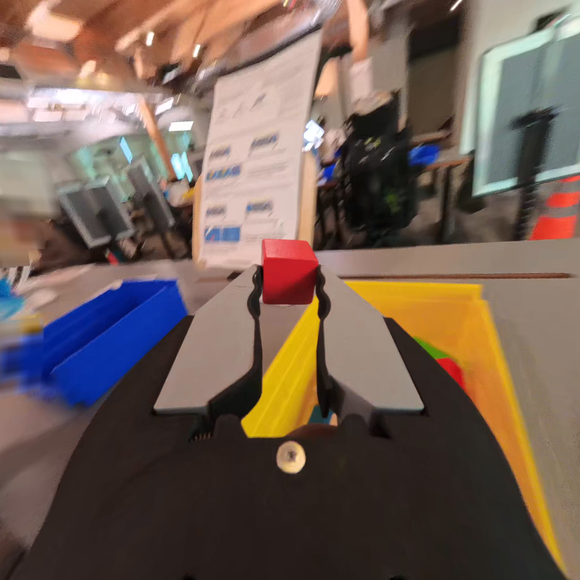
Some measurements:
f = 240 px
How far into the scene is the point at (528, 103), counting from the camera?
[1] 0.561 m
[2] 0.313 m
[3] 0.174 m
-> [1] 0.561 m
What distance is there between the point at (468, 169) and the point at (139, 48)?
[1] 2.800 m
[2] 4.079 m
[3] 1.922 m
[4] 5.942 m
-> [4] 5.942 m
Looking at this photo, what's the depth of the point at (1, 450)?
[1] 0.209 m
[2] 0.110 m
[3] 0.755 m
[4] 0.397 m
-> [4] 0.397 m
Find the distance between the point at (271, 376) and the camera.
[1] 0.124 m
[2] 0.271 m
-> [2] 0.271 m
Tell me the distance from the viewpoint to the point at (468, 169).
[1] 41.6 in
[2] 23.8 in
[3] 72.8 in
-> [3] 72.8 in
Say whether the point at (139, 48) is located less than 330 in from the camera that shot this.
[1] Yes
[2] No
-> [1] Yes
